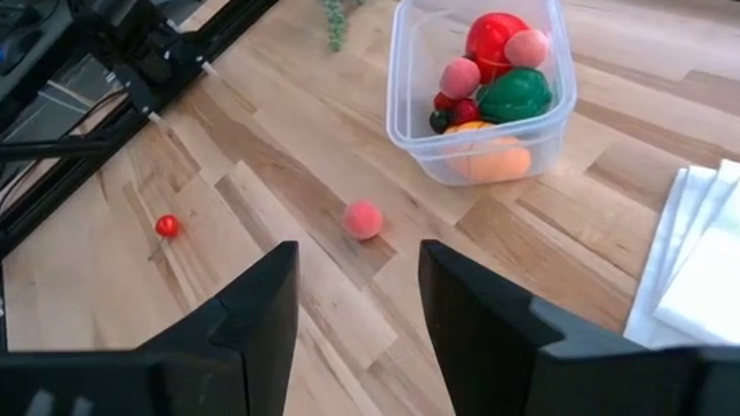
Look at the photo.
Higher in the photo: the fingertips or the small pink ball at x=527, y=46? the small pink ball at x=527, y=46
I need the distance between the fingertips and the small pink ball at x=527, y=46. 29.0 centimeters
